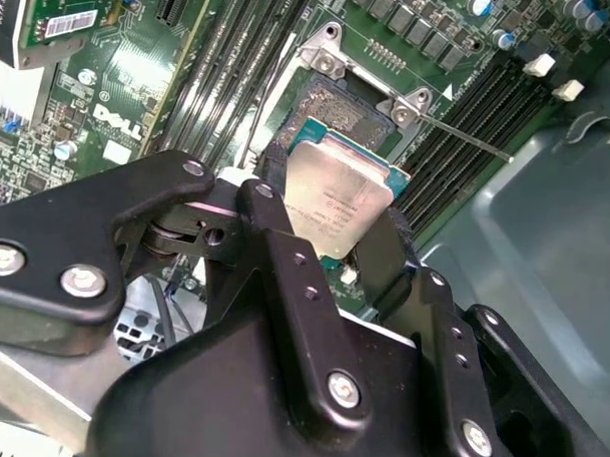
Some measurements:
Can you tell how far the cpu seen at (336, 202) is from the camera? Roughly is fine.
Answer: 15 cm.
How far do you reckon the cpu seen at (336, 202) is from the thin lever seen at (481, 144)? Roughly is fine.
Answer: 11 cm.
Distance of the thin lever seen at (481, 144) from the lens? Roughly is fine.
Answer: 21 cm.
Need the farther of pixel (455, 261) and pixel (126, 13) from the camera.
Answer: Pixel (455, 261).
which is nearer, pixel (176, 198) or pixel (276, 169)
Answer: Pixel (176, 198).
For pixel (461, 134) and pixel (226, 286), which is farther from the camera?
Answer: Pixel (461, 134).
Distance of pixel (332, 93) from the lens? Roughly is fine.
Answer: 20 cm.
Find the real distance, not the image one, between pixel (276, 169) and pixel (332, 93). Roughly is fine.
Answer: 9 cm.
